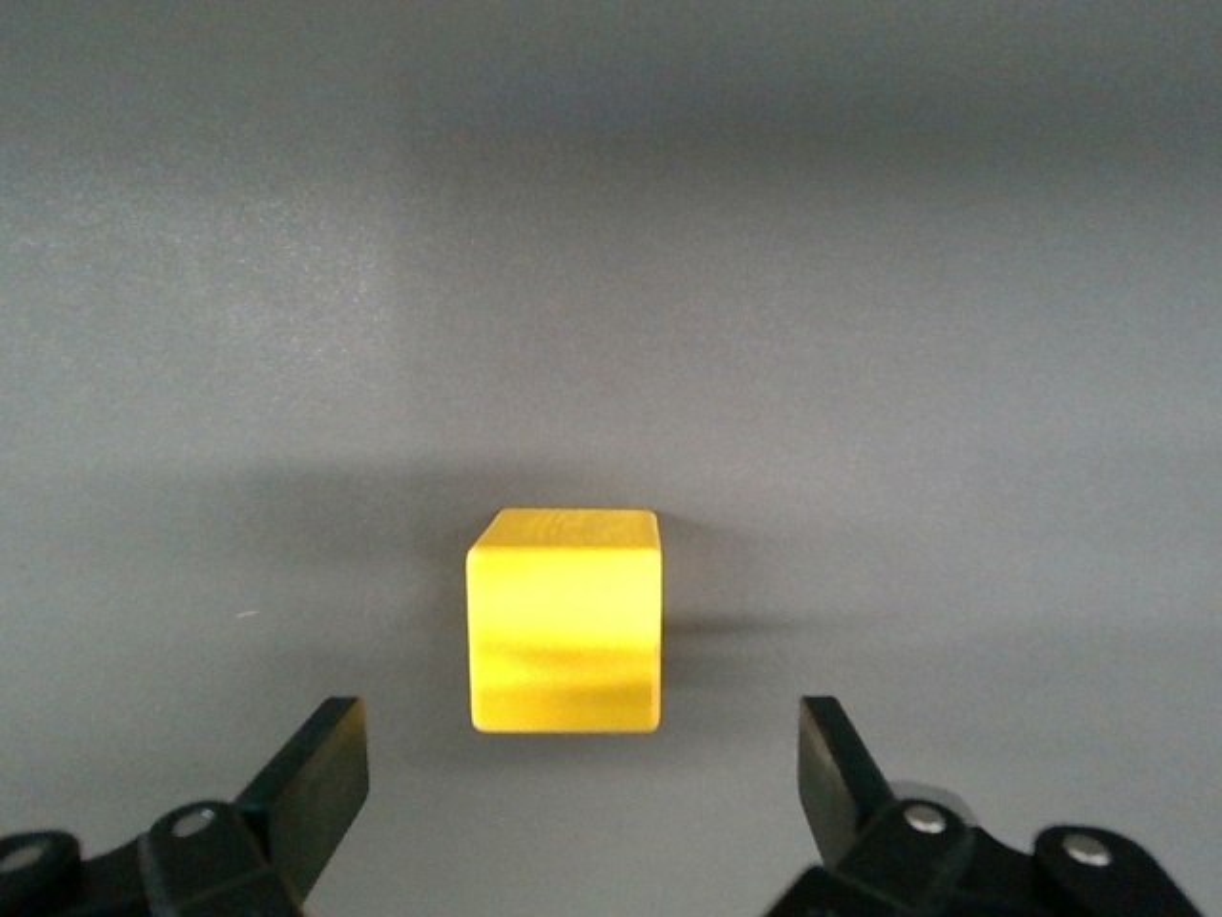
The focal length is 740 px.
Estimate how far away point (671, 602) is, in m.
0.237
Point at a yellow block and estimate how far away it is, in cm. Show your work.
Position in the image: (564, 619)
Edge pixels: (466, 620), (663, 620)
Span in the image = 663 − 466 = 197 px
Physical span ≈ 4.8 cm
Distance = focal length × physical span ÷ span in the image = 740 × 4.8 ÷ 197 = 18.0 cm
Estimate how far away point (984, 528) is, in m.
0.233
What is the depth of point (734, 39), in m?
0.213
